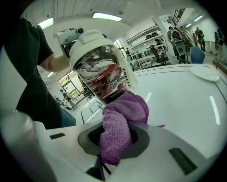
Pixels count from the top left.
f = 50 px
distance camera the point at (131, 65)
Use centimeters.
Close to 257.7 cm.
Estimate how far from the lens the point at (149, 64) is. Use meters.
Depth: 2.540 m.
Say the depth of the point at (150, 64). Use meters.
I'd say 2.514 m.
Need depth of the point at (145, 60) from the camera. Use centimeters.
It's about 272.0 cm away.
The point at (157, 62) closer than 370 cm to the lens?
Yep.
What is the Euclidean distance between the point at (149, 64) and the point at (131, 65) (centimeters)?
approx 109.3 cm
